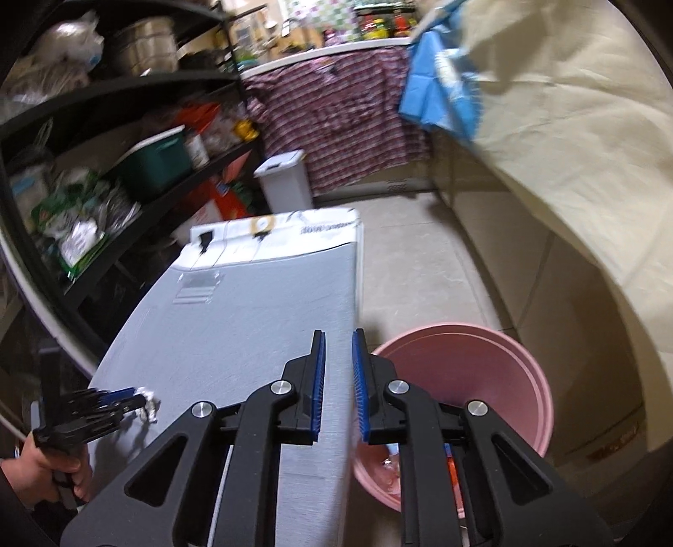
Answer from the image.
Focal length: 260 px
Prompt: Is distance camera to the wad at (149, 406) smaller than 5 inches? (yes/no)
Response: no

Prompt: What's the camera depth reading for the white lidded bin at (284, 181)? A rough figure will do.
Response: Around 42 inches.

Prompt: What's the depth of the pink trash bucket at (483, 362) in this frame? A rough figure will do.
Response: Estimated at 12 inches.

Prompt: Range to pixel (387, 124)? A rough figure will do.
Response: It's about 41 inches away.

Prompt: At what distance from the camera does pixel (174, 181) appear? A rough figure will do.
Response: About 25 inches from the camera.

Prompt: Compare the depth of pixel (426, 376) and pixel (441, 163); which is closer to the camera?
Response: Pixel (426, 376) is nearer the lens.

